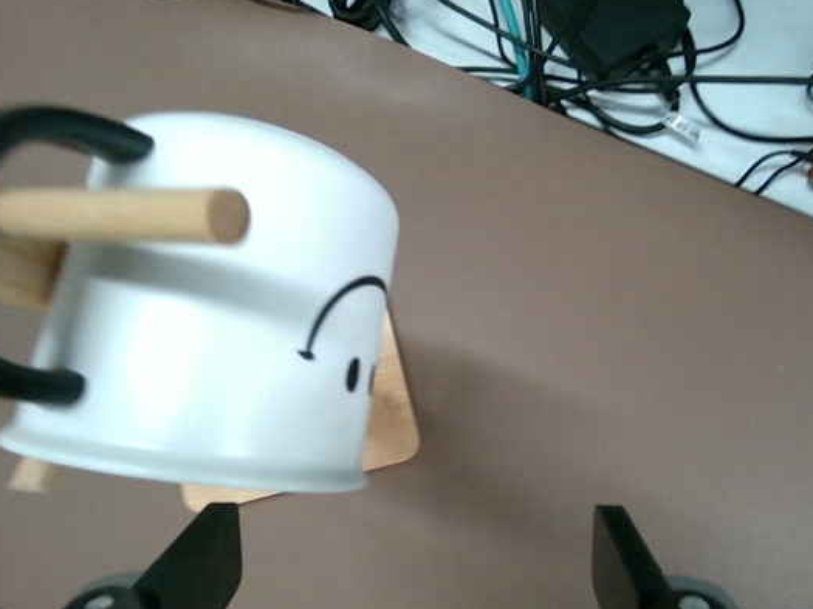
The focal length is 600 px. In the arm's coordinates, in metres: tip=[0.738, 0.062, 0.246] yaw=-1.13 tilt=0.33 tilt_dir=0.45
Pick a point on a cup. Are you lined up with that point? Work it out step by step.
Cup: at (195, 364)
Where the gripper would land: (442, 492)
Gap right in the picture ≈ -0.043 m
Gap up in the picture ≈ 0.042 m
Picture right, in the arm's axes = (cos(yaw), sin(yaw)) = (cos(-1.13), sin(-1.13)) = (0.427, -0.904)
Picture up, in the arm's axes = (-sin(yaw), cos(yaw)) = (0.904, 0.427)
Move = gap right × picture right + gap up × picture up = -0.043 × (0.427, -0.904) + 0.042 × (0.904, 0.427) = (0.020, 0.057) m
New position = tip + move = (0.738, 0.062) + (0.020, 0.057) = (0.758, 0.119) m
Length of the move = √(0.020² + 0.057²) = 0.060 m
Lined up (within 0.02 m)? 0.060 ≥ 0.02, so no
